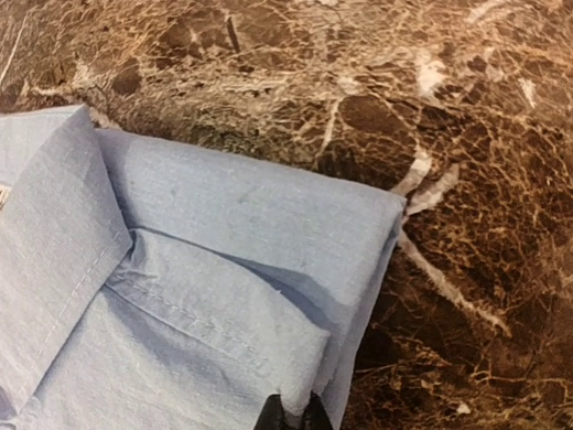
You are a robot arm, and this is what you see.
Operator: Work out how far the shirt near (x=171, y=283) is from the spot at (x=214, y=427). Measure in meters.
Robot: 0.043 m
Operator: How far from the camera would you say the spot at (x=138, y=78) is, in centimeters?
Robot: 13.7 cm
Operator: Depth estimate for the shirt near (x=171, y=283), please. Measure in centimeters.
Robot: 10.2 cm
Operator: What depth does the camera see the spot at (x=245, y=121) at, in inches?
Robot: 4.7 in
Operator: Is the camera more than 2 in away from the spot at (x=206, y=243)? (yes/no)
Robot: yes
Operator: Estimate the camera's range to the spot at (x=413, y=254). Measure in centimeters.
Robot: 10.1 cm
